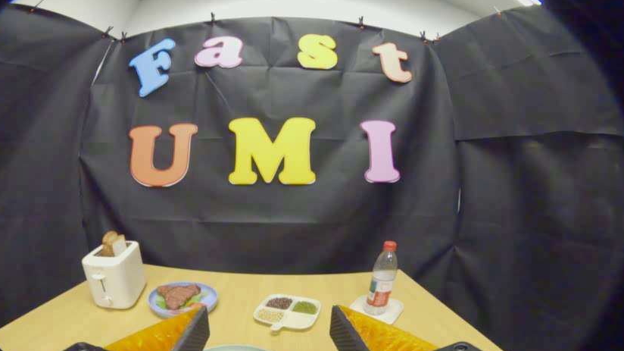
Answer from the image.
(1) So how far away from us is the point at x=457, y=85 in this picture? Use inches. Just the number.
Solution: 39.5
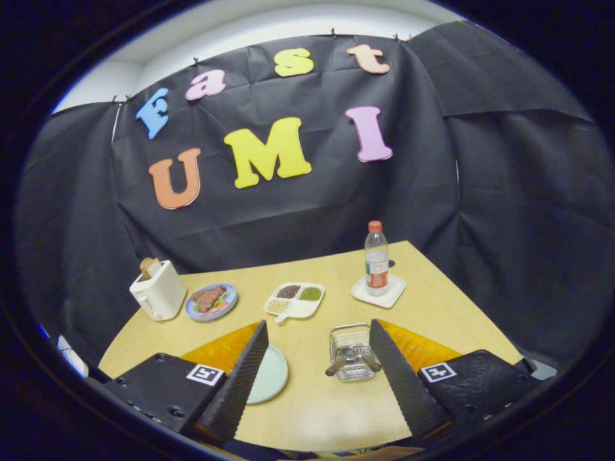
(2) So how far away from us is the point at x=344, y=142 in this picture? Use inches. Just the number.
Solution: 32.8
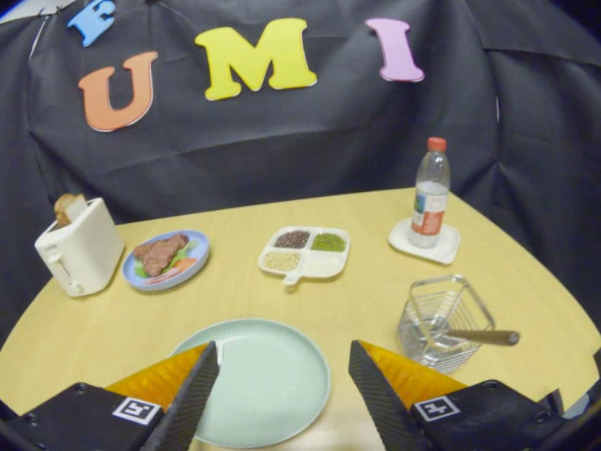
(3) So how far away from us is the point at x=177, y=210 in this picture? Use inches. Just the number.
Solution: 33.3
